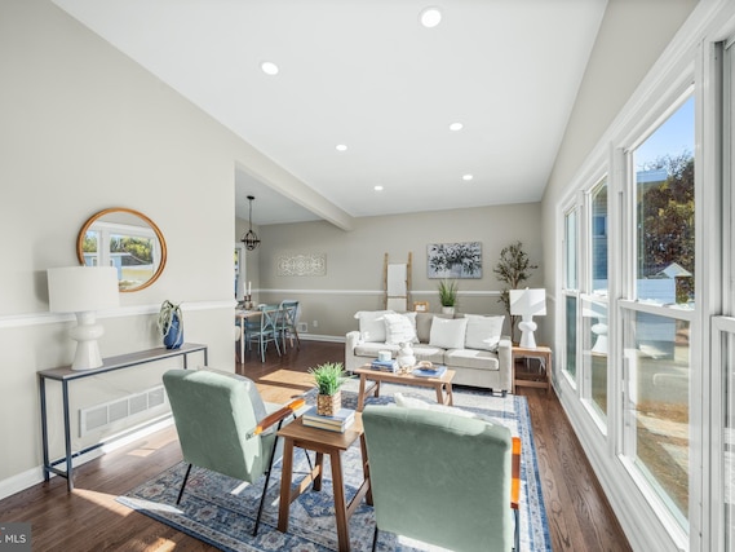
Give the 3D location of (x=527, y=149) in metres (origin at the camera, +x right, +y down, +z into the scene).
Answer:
(1.85, -1.47, 4.01)

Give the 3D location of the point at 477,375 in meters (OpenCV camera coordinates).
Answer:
(1.23, 1.12, 3.86)

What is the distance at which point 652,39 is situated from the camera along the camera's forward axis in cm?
147

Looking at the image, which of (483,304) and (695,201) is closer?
(695,201)

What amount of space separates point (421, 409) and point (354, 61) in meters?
2.51

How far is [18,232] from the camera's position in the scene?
6.56 feet

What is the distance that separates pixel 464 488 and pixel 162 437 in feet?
8.44

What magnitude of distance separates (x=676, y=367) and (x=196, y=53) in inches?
138

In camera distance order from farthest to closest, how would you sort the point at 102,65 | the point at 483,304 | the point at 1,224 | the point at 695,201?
the point at 483,304 > the point at 102,65 > the point at 1,224 > the point at 695,201

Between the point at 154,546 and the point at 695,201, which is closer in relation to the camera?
the point at 695,201

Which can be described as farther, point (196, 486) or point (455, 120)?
point (455, 120)

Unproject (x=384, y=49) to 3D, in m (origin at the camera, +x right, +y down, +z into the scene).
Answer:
(0.12, -1.63, 2.44)

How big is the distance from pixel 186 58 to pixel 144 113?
573 mm

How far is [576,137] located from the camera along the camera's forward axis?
9.64ft

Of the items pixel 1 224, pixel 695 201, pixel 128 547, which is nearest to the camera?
pixel 695 201

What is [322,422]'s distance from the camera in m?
1.77

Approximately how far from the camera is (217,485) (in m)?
2.07

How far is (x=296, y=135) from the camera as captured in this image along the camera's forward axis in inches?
145

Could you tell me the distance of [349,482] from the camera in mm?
2159

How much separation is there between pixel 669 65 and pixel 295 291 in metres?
6.96

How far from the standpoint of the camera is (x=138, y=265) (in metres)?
2.71

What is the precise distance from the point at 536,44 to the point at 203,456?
336cm

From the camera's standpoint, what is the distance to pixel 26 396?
204 centimetres
